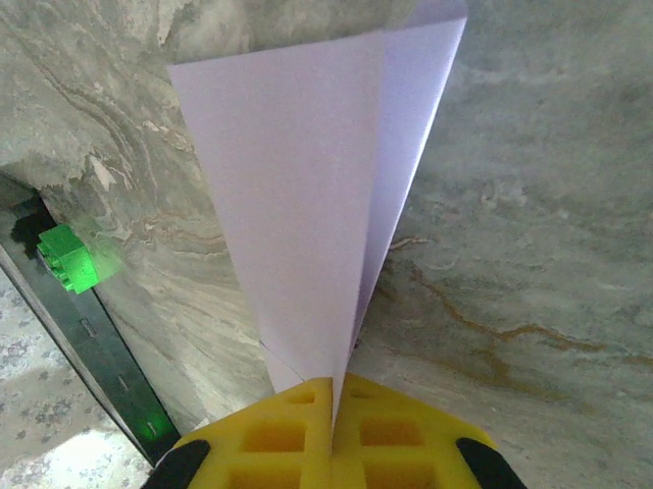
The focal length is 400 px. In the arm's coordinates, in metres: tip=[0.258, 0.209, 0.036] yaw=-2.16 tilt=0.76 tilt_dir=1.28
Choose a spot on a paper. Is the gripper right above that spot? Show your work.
Paper: at (309, 132)
Going straight down, the gripper lands at: (389, 337)
Offset right in the image ~ -0.023 m
Offset up in the image ~ 0.052 m
Image right, in the arm's axes = (cos(yaw), sin(yaw)) = (cos(-2.16), sin(-2.16)) = (-0.556, -0.831)
Image up, in the arm's axes = (-sin(yaw), cos(yaw)) = (0.831, -0.556)
Move = offset right * image right + offset up * image up = -0.023 * (-0.556, -0.831) + 0.052 * (0.831, -0.556) = (0.056, -0.010) m
New position = tip + move = (0.258, 0.209) + (0.056, -0.010) = (0.314, 0.199) m
Length of the move = sqrt(0.056**2 + (-0.010)**2) = 0.057 m
Lined up (within 0.02 m)? 0.057 >= 0.02, so no
